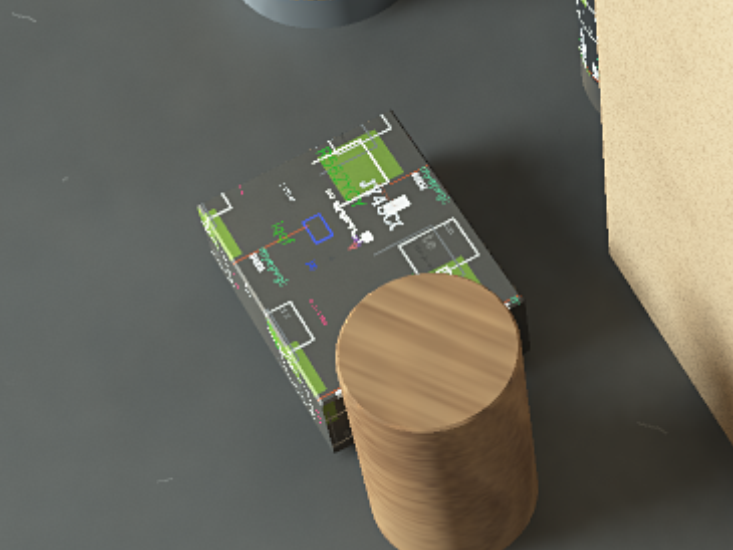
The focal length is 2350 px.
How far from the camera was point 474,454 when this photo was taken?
0.628 meters

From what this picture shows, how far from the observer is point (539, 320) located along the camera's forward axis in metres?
0.721

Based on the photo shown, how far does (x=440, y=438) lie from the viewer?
61.6 cm

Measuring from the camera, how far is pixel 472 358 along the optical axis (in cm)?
62.2

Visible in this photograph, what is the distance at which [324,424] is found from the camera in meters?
0.693
